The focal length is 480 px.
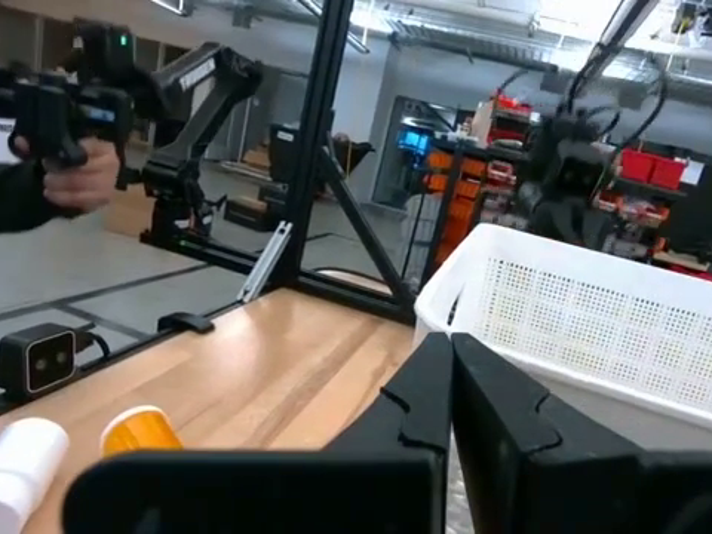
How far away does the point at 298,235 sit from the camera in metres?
0.770

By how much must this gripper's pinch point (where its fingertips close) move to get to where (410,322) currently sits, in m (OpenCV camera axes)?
(0.063, 0.066, 0.616)

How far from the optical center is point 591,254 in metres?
0.348

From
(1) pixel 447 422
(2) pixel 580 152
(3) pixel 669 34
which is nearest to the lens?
(1) pixel 447 422

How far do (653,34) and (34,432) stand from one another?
4.307 metres

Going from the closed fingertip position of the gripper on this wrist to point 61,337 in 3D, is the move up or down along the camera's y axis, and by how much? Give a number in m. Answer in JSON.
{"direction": "down", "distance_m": 0.038}

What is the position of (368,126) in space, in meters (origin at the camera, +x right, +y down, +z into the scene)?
(0.139, -1.426, 4.869)

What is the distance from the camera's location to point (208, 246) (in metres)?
0.852

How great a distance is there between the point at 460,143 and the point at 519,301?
7.094 feet

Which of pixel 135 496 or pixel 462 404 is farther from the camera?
pixel 462 404

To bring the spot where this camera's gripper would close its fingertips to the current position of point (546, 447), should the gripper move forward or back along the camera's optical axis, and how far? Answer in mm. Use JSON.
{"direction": "back", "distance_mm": 53}

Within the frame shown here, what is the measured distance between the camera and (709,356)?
12.95 inches

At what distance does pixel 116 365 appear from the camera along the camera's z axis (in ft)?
1.548

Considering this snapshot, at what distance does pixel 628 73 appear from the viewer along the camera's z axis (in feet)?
12.505

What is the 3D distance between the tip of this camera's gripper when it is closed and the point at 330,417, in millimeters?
373

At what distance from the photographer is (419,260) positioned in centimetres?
261.2

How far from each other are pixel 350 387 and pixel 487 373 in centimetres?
45.2

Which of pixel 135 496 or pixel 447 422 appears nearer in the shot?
pixel 135 496

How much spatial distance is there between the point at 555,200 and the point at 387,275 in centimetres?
33.8

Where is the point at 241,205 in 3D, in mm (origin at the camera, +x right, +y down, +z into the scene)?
(-881, -478, 3807)

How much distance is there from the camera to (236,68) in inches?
32.40

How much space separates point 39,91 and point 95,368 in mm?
255

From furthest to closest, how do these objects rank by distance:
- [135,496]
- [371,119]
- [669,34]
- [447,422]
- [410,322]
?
[371,119] > [669,34] > [410,322] > [447,422] > [135,496]

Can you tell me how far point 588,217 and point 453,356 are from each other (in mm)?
404

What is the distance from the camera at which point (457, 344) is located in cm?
9.3

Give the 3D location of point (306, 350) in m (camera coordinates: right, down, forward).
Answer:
(-0.058, 0.100, 0.579)

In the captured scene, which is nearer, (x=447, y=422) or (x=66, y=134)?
(x=447, y=422)
